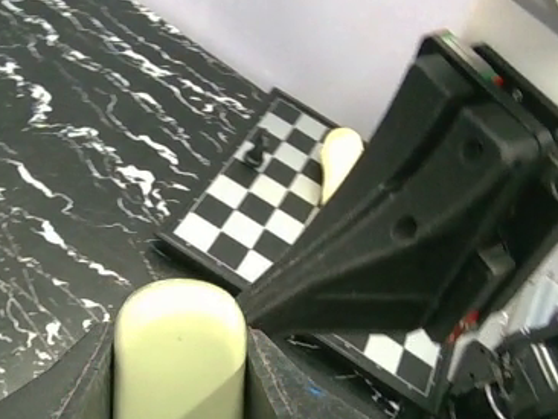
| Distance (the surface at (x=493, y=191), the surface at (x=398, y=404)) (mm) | 436 |
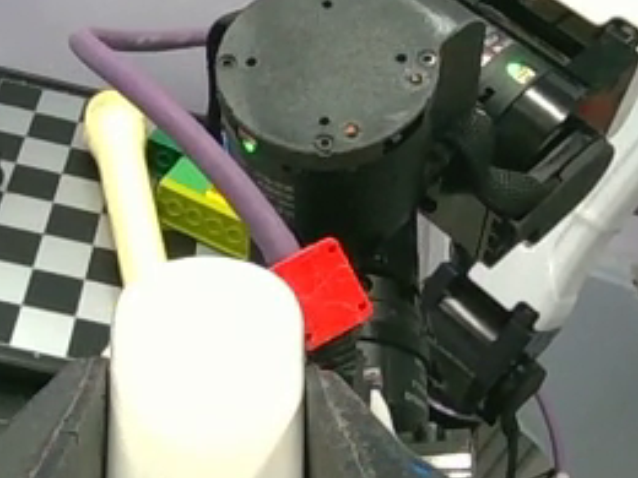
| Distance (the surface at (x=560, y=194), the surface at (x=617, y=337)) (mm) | 532 |
